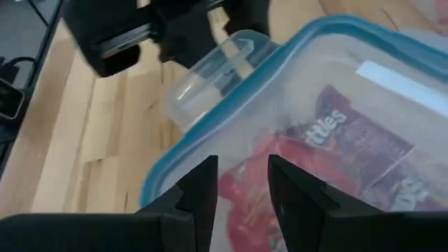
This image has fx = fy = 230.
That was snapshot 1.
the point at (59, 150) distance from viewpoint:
243 mm
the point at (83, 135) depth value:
246 mm
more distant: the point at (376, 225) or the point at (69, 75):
the point at (69, 75)
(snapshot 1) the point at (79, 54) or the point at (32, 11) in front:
the point at (79, 54)
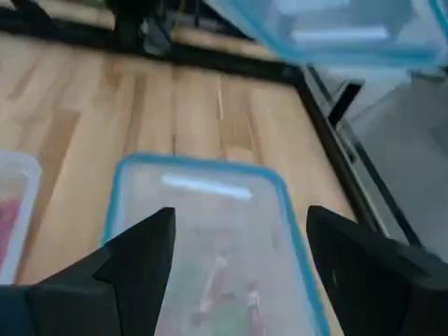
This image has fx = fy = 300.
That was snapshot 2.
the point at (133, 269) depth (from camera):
66 mm
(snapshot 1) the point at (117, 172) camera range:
215 mm
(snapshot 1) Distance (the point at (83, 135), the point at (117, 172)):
69 mm
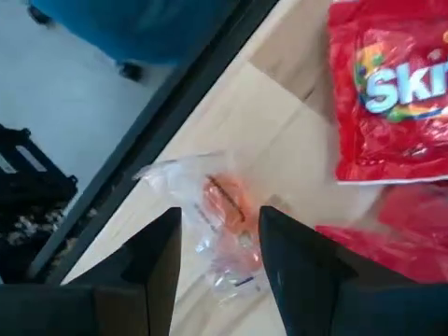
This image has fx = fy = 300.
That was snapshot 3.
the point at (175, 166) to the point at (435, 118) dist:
106 mm
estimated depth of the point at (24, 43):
824 mm
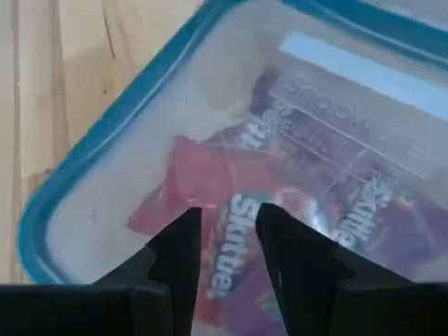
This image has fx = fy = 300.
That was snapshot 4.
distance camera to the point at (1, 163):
228 mm
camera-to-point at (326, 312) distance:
64 mm
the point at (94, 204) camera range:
189 mm
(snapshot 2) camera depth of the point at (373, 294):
71 mm
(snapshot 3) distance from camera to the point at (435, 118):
118 mm
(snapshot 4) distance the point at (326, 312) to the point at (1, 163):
259 mm
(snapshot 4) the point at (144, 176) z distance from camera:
189 mm
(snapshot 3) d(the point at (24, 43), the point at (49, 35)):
101 mm
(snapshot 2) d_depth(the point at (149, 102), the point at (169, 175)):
201 mm
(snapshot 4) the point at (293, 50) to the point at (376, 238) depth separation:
51 mm
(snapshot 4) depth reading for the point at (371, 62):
197 mm
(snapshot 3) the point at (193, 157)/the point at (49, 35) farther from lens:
the point at (49, 35)
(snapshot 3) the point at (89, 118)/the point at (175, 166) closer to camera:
the point at (175, 166)
